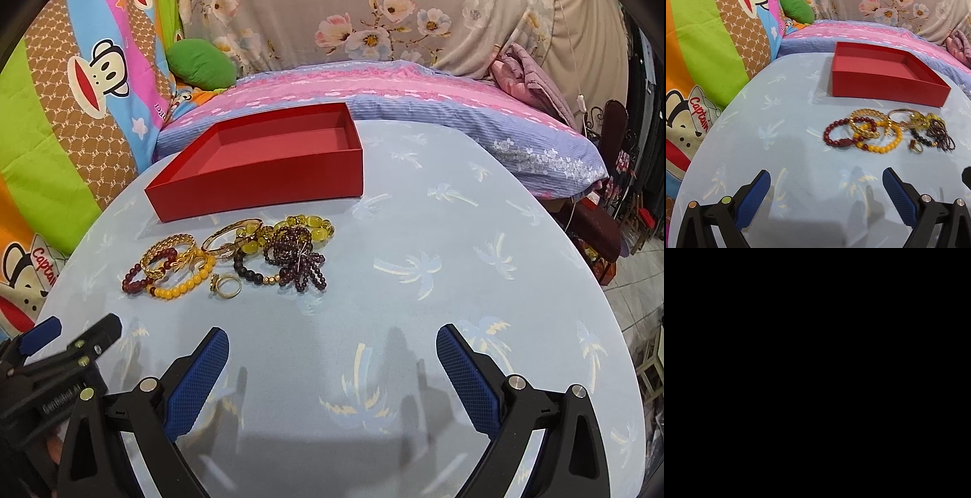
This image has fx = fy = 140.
Query: The empty red box at pixel (x=888, y=80) is how far from the point at (x=763, y=41)?
Result: Approximately 0.370 m.
Query: Depth reading at the empty red box at pixel (x=888, y=80)?
Result: Approximately 0.200 m.
Query: Give the depth of the point at (x=859, y=201) relative to the camera.
Result: Approximately 0.119 m.
Query: Checking: how far is the point at (x=763, y=41) from my camera right now?
Result: Approximately 0.355 m.
Query: How far back from the lens is the point at (x=715, y=137)?
Result: Approximately 0.187 m.
